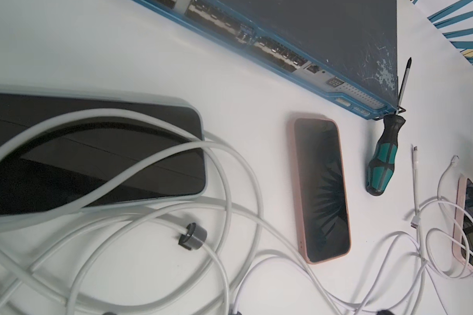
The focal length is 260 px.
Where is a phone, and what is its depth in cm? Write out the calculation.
Location: (320, 196)
Edges: (313, 118), (325, 260)
Apparent size = √((325 − 313)² + (260 − 118)²) = 143 px
Physical size ≈ 14.8 cm
Depth = focal length × physical size ÷ apparent size = 260 × 14.8 ÷ 143 = 26.9 cm
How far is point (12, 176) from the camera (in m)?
0.157
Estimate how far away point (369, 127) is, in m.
0.371
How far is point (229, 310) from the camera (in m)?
0.226
